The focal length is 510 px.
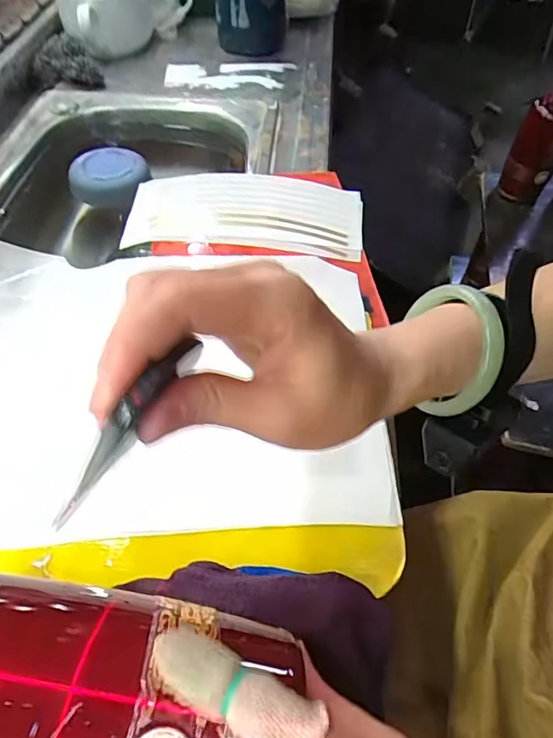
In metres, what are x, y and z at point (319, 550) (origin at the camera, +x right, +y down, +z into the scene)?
(0.028, 0.118, 0.330)

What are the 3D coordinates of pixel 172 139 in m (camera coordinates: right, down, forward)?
(-0.153, -0.337, 0.743)

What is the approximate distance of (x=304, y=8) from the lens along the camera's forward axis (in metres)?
0.861

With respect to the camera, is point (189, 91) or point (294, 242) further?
point (189, 91)

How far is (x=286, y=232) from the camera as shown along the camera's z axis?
532mm

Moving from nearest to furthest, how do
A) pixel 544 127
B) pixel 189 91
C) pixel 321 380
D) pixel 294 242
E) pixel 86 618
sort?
pixel 321 380
pixel 86 618
pixel 294 242
pixel 189 91
pixel 544 127

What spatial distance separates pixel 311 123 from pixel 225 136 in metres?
0.125

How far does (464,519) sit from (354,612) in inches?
7.12

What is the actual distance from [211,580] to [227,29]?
0.832m

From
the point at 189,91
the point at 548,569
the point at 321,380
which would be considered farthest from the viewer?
the point at 189,91

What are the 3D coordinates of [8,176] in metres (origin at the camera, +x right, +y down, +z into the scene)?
(-0.324, -0.232, 0.610)

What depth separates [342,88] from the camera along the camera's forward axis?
5.502 feet

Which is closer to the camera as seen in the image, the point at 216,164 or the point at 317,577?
the point at 317,577

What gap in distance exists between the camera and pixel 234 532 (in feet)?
1.101

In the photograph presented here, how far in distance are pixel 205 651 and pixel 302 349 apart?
122 millimetres

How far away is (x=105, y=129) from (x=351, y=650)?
2.395 ft

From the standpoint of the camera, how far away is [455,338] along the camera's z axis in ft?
0.885

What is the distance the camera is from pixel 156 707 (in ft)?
0.616

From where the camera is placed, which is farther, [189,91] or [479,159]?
[479,159]

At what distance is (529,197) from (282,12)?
0.549 m

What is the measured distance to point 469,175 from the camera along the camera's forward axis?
182.3cm

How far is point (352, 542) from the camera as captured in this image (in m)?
0.333

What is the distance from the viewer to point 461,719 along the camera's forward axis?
0.341 meters
